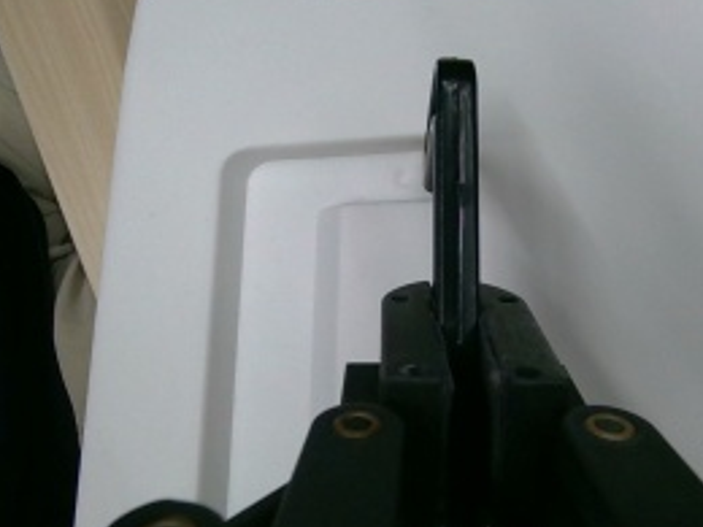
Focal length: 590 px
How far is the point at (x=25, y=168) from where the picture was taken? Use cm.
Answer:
47.6 cm
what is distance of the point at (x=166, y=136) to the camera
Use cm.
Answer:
15.9 cm
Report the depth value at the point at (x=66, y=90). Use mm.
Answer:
376 mm
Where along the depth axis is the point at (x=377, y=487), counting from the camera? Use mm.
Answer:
60 mm
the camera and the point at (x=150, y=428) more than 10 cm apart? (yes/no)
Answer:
Yes
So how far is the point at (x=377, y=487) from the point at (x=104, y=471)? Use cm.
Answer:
10.5 cm
